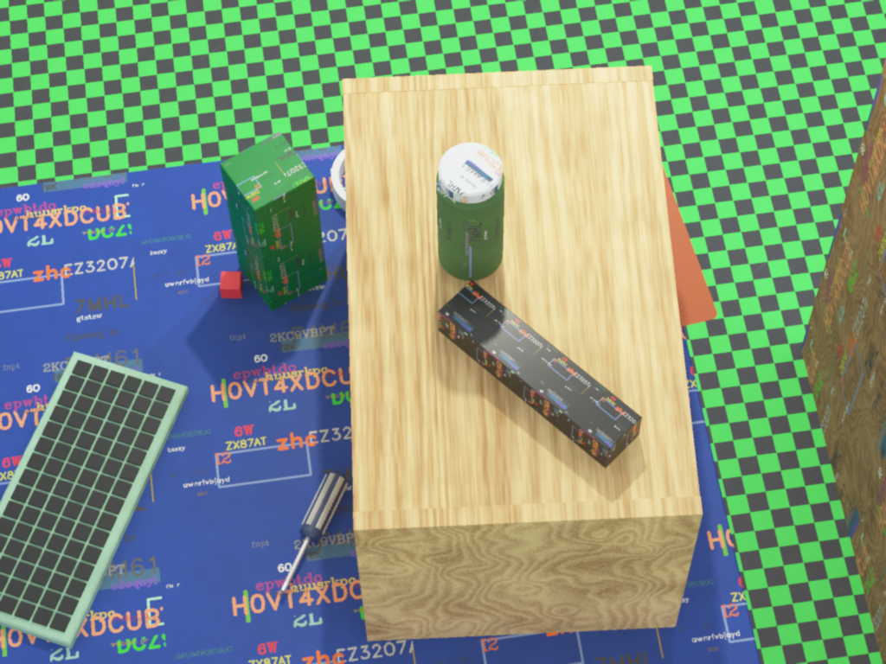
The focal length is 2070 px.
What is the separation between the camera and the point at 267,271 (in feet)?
7.029

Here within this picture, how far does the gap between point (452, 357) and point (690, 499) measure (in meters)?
0.251

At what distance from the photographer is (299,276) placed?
2191 mm

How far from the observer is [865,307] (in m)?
2.568

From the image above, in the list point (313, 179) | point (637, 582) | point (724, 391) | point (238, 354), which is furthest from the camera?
point (724, 391)

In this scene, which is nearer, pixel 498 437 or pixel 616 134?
pixel 498 437

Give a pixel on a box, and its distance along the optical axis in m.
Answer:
(275, 220), 2.074 m

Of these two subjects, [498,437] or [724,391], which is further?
[724,391]

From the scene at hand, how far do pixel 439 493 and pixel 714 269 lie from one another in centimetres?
128.8

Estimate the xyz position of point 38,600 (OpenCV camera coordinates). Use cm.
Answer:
(-40.0, 26.6, 204.2)

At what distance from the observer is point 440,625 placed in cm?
200.4

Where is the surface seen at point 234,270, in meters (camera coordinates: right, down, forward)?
(-0.227, -0.067, 2.240)

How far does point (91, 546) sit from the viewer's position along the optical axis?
2067mm

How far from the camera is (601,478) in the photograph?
1.814m

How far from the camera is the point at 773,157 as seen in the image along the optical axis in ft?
10.187

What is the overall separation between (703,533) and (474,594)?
279mm

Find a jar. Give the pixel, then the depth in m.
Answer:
(470, 211), 1.801 m

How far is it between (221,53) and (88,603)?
1.364 meters

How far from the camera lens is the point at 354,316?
189.7cm
